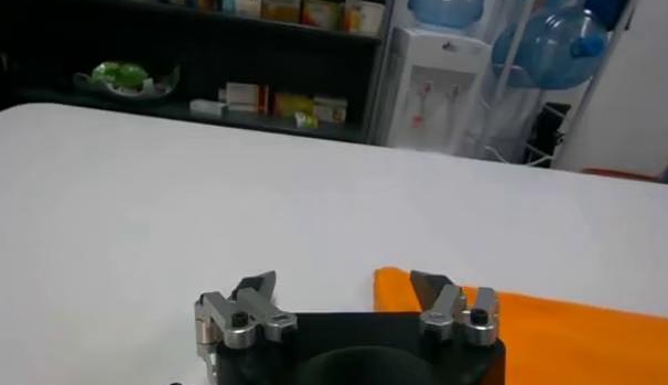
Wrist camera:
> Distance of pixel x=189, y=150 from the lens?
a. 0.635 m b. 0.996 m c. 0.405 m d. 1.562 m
c
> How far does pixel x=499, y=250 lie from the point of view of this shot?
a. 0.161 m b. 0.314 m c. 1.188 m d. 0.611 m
b
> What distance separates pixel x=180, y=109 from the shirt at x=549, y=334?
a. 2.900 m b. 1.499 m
b
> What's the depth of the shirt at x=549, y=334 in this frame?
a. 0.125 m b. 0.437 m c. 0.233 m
c
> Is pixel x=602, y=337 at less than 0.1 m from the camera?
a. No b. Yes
a
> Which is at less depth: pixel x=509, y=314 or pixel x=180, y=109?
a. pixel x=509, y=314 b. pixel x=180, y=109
a
